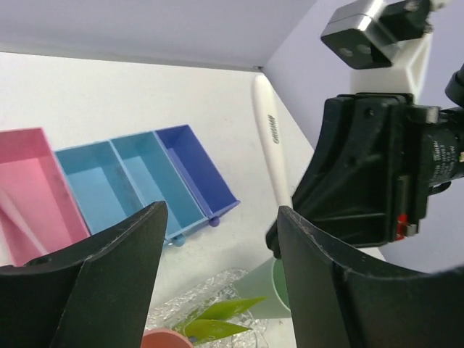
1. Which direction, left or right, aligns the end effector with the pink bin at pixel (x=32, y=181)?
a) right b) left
b
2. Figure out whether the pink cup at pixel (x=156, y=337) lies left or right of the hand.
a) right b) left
b
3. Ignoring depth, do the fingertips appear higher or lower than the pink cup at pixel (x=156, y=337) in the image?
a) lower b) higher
b
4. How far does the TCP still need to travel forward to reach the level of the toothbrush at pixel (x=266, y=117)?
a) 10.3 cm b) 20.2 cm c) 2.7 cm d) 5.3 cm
d
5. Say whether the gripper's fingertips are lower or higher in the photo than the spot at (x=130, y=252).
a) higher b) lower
a
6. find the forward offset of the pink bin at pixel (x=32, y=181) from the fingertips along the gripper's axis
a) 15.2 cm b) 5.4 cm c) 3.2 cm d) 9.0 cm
a
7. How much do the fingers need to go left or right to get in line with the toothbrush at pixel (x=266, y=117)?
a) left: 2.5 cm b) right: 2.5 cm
b
